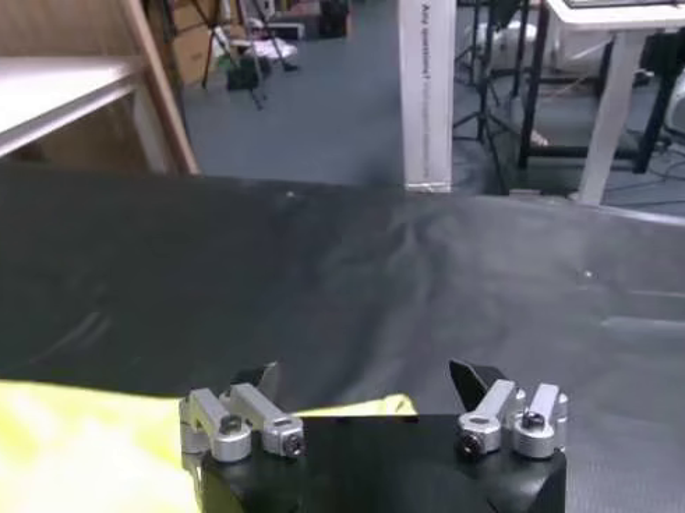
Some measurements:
The depth of the point at column 242, row 158 is 256.9 cm.
The camera is separated from the yellow-green cloth near column 23, row 448 by 26.2 cm.
Comparing the point at column 470, row 85 with the point at column 191, row 351, the object at greater depth is the point at column 470, row 85.
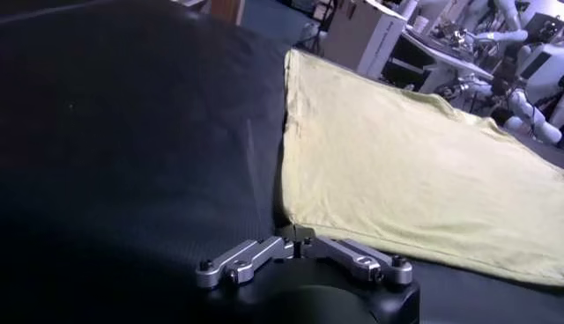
The depth of the T-shirt near column 397, row 150 is 41.6 cm.
The camera is separated from the point at column 515, row 263 by 30.4 cm.
Comparing the point at column 315, row 215 with the point at column 139, row 192, the object at greater depth is the point at column 315, row 215.
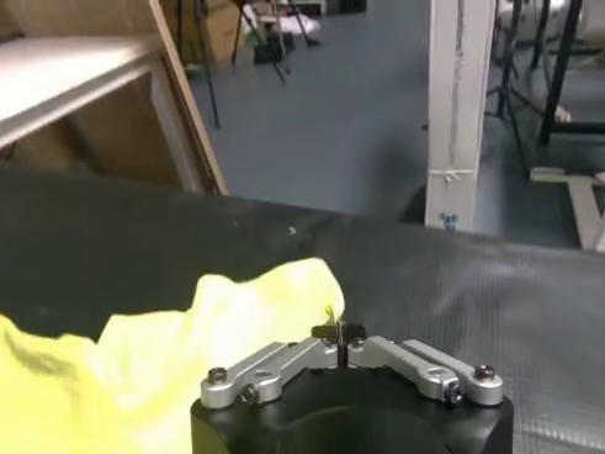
The depth of the point at column 282, row 67 is 330.0 cm.
The camera is separated from the shirt near column 106, row 357 by 22.9 cm.
Comparing the point at column 577, row 225 with the point at column 467, row 94, the object at greater depth is the point at column 577, row 225.
